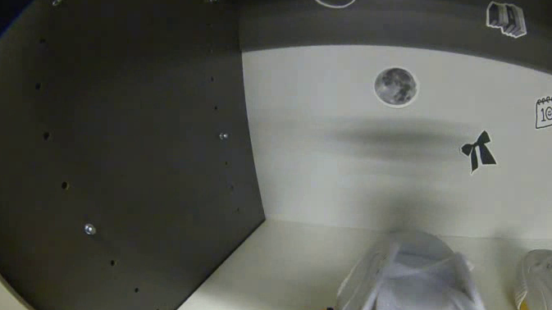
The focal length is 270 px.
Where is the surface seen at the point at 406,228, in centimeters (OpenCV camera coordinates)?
(15.6, 9.9, 27.5)

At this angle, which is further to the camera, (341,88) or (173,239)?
(341,88)

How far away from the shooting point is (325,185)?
0.29 metres

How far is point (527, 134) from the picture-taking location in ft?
0.56

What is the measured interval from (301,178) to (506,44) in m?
0.27

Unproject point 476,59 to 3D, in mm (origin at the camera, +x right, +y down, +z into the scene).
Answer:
(166, -110, 172)

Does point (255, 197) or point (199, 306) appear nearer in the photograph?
point (199, 306)

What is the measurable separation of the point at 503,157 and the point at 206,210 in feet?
0.98

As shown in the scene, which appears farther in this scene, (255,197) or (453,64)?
(255,197)

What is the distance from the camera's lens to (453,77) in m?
0.19

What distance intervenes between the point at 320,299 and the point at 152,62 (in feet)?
0.80

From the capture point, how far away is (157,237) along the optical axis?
0.560 feet

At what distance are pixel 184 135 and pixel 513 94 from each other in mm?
295

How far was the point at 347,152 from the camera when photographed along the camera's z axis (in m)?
0.27

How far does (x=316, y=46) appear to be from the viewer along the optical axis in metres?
0.23

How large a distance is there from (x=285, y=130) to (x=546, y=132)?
283 mm

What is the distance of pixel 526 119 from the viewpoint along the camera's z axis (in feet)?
0.55

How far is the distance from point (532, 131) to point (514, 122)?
26mm

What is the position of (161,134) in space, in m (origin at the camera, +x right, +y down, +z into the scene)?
(-0.085, -0.020, 0.181)

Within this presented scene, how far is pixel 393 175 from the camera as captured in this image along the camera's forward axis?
0.836ft

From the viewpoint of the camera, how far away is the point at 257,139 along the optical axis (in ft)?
0.98
